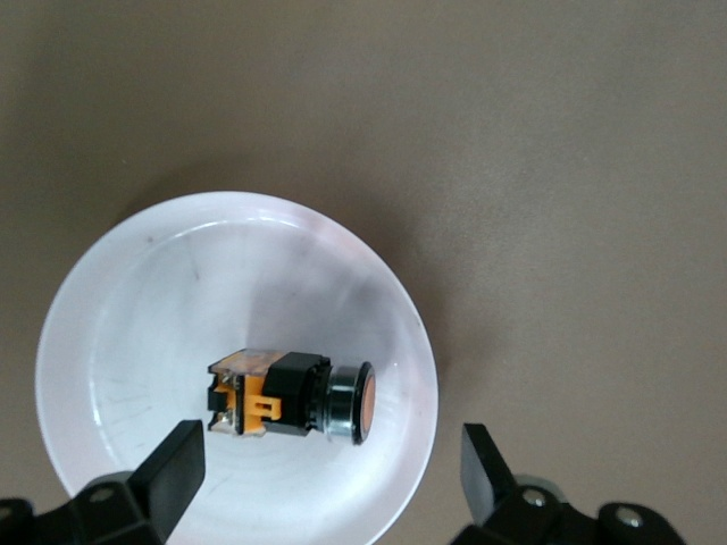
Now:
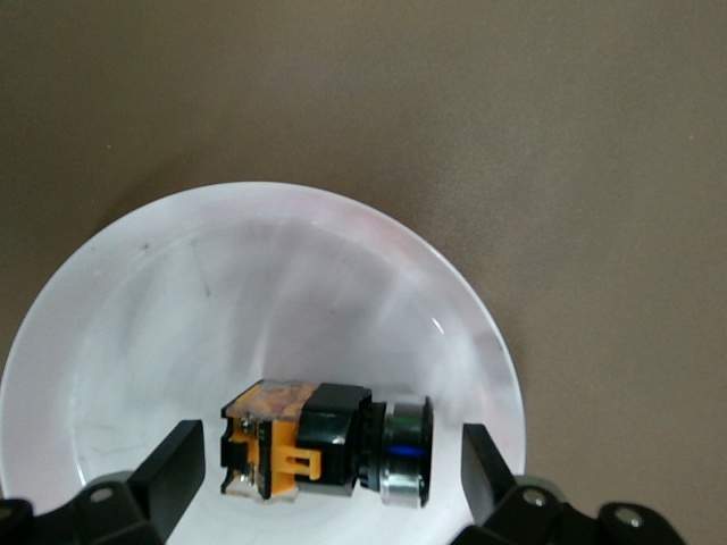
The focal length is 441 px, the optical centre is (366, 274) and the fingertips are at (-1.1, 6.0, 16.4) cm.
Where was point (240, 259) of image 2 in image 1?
[223, 251]
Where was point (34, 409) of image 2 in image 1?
[63, 364]
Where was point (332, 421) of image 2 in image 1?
[290, 377]
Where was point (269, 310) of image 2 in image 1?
[249, 292]
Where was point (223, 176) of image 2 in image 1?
[212, 186]
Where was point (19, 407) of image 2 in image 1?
[52, 361]
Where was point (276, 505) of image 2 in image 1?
[248, 439]
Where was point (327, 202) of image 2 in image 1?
[293, 210]
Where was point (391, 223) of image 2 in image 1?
[343, 228]
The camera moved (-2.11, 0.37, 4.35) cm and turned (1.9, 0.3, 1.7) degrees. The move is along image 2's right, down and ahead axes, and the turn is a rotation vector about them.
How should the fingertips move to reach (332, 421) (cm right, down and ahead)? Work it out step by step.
Match in image 1: (290, 377)
Lens distortion: small
With the camera's turn undone = (290, 377) rotated by (-1.9, -0.3, -1.7) degrees = (290, 395)
Parallax in x = 290 - 332 = -42 px
Pixels from centre = 290 - 366 = -76 px
Depth = (focal length × move right - pixels from centre × move ahead) / parallax = (441 × (-2.11) - (-76) × 4.35) / (-42) = (-930.51 - (-330.6)) / (-42) = -599.91 / (-42) = 14.3 cm
Right of the camera = (x - centre x) × depth / focal length = (332 - 366) × 14.3 / 441 = -1.1 cm
Down from the camera = (y - centre y) × depth / focal length = (421 - 274) × 14.3 / 441 = 4.8 cm
From the fingertips = (right, down, depth) - fingertips = (-1.1, 4.8, 14.3) - (-1.1, 6.0, 16.4) = (0.0, -1.2, -2.1) cm
Between the fingers? maybe
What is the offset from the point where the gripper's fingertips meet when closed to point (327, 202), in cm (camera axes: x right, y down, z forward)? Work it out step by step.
Match in image 1: (293, 210)
Lens distortion: small
With the camera's turn undone = (293, 210) rotated by (-1.9, -0.3, -1.7) degrees = (289, 227)
Parallax in x = 289 - 327 = -38 px
Pixels from centre = 289 - 366 = -77 px
Depth = (focal length × move right - pixels from centre × move ahead) / parallax = (441 × (-2.11) - (-77) × 4.35) / (-38) = (-930.51 - (-334.95)) / (-38) = -595.56 / (-38) = 15.7 cm
Right of the camera = (x - centre x) × depth / focal length = (327 - 366) × 15.7 / 441 = -1.4 cm
Down from the camera = (y - centre y) × depth / focal length = (202 - 274) × 15.7 / 441 = -2.6 cm
From the fingertips = (right, down, depth) - fingertips = (-1.4, -2.6, 15.7) - (-1.1, 6.0, 16.4) = (-0.3, -8.6, -0.7) cm
Between the fingers? no
